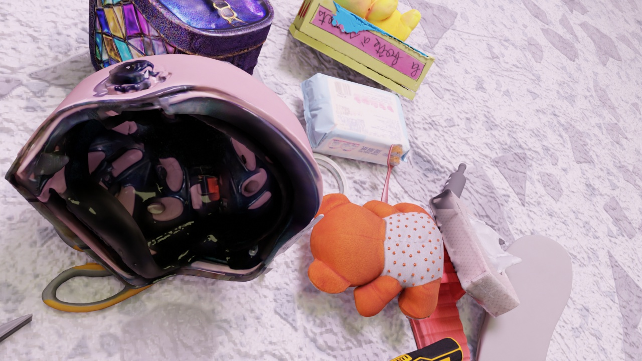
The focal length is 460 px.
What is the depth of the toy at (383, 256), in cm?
58.5
